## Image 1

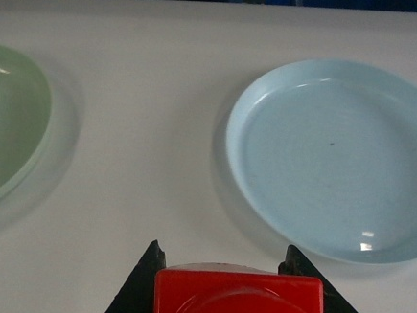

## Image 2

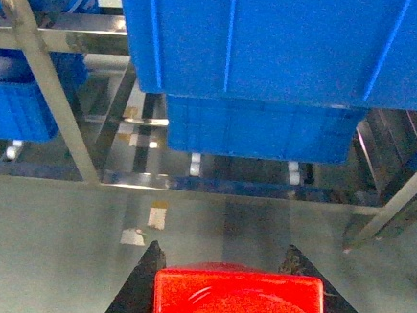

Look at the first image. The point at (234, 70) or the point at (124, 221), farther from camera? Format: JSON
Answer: {"result": "point at (234, 70)"}
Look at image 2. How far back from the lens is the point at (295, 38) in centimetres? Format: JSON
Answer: {"result_cm": 32.3}
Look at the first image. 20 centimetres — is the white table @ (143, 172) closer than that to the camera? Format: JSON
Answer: {"result": false}
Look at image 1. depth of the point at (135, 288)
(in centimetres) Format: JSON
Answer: {"result_cm": 7.3}
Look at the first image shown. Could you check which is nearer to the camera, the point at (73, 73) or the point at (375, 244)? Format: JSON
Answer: {"result": "point at (375, 244)"}
